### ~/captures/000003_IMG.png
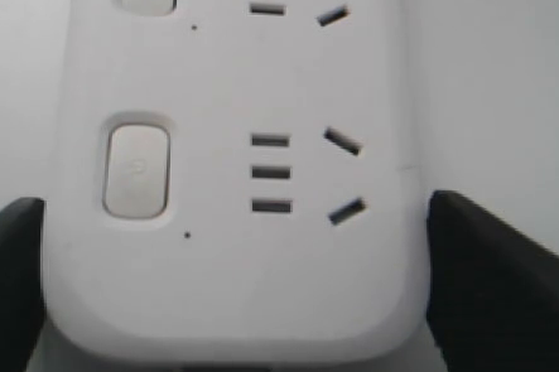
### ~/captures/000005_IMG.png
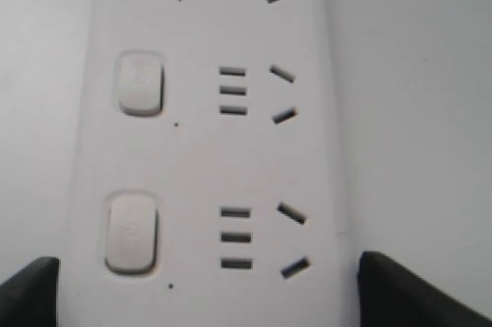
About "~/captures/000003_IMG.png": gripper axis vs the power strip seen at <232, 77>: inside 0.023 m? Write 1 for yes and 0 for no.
0
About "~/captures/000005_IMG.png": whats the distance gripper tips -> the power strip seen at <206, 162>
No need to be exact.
The power strip seen at <206, 162> is 0.04 m away.
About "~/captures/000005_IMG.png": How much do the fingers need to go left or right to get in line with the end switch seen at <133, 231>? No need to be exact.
For the end switch seen at <133, 231>: 0.02 m left.
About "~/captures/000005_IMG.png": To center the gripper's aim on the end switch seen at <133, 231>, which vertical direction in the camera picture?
Go up to aim at the end switch seen at <133, 231>.
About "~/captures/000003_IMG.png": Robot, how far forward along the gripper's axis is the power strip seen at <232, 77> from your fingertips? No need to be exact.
0.01 m ahead.
